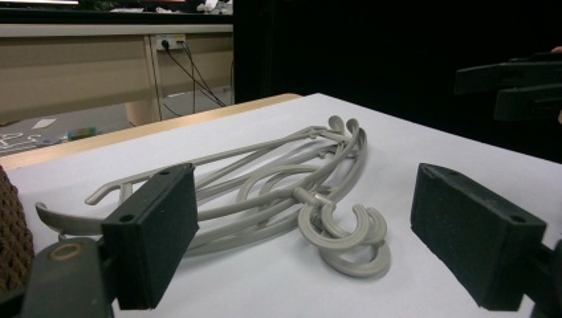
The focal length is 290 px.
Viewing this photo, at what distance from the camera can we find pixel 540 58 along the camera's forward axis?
0.281m

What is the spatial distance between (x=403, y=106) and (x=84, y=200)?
1013 mm

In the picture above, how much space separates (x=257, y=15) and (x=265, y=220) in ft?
4.423

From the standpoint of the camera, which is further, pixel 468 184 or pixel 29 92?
pixel 29 92

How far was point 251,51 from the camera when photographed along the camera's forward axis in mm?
1487

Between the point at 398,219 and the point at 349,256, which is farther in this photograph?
the point at 398,219

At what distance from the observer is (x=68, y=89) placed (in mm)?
1377

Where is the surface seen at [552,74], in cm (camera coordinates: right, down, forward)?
(24.6, -7.6, 25.9)

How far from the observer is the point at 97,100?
1482mm

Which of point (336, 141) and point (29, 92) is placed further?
point (29, 92)

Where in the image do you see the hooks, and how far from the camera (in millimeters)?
(345,239), 256 millimeters

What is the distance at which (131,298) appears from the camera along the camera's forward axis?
65mm

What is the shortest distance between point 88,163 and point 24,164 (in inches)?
3.67

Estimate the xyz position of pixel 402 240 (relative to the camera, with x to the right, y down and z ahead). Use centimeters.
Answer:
(12.2, 8.2, 28.7)

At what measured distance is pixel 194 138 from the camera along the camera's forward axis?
0.467 m

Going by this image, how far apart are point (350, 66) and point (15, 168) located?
1.106 metres

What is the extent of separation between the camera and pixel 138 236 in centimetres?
6.2

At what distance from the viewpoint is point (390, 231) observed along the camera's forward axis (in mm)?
299
